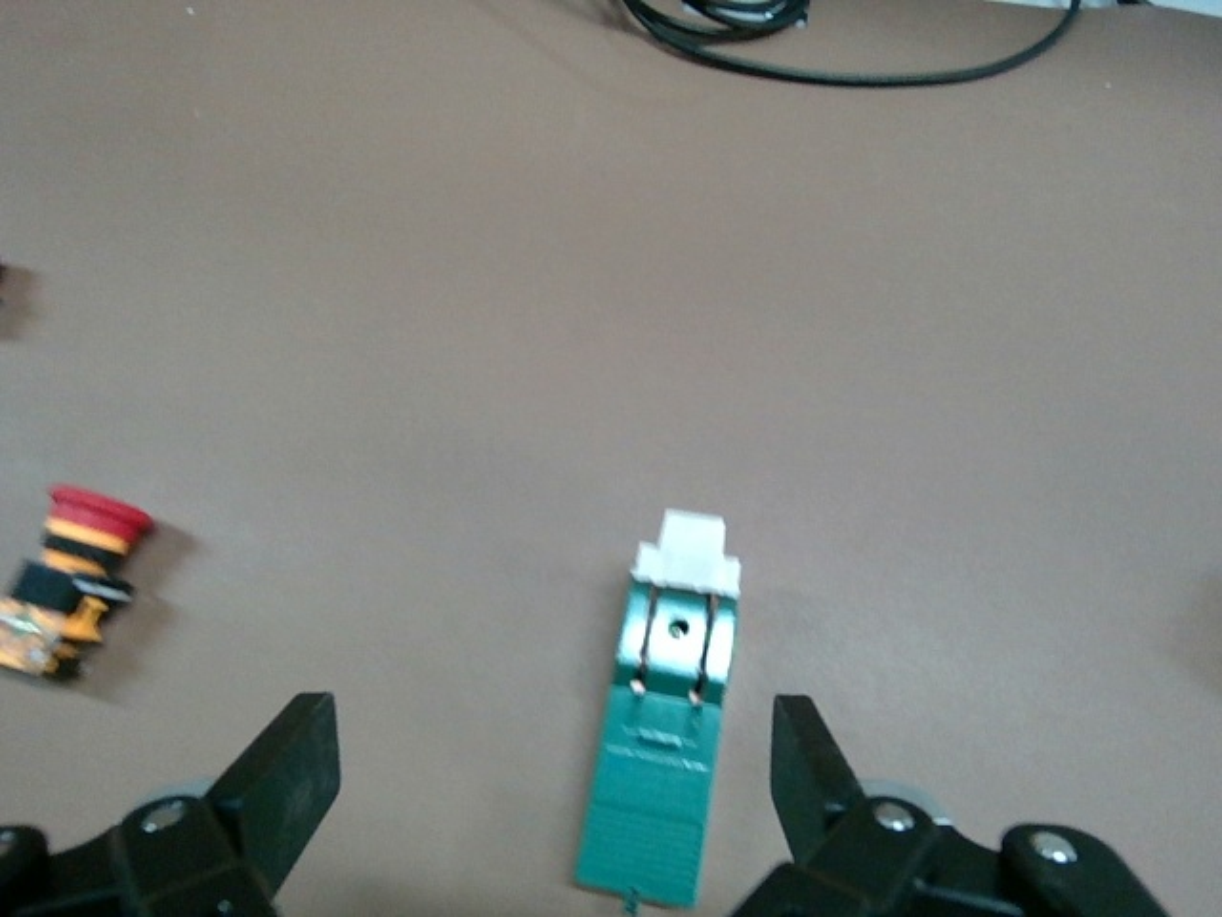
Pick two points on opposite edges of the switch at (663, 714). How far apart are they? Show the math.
Actual size ≈ 4.3 cm
Edges: (605, 706), (720, 723)
Apparent size = √((720 - 605)² + (723 - 706)²) = 116 px
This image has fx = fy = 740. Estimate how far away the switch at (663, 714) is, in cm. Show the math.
Distance = focal length · actual size / apparent size = 740 · 4.3 / 116 = 27.4 cm
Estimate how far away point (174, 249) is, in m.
0.397
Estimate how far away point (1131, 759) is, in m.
0.291
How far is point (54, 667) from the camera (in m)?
0.299
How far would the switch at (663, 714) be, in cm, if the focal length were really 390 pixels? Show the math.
Distance = focal length · actual size / apparent size = 390 · 4.3 / 116 = 14.5 cm
